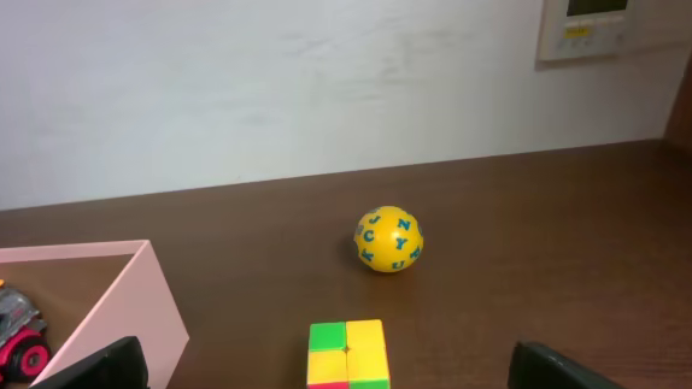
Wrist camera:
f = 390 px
From the camera's viewpoint, should the truck be moved left or right to close the sideways gap to the colour cube at (349, 372)? Right
Using top-left origin pixel coordinates, which of the truck or the ball has the maximum vertical coordinate? The truck
To bring the colour cube at (349, 372) horizontally closer to the truck, is moving it rightward in the image the wrong way? Yes
If the colour cube at (349, 372) gets picked up only if it is not closer to the camera than the ball, does the colour cube at (349, 372) get picked up? No
If you read the image row by row starting at the top edge, which of the truck or the ball comes up first? The ball
If this were one lens of a stereo pair, which would show the smaller disparity between left and right images: the ball or the colour cube at (349, 372)? The ball
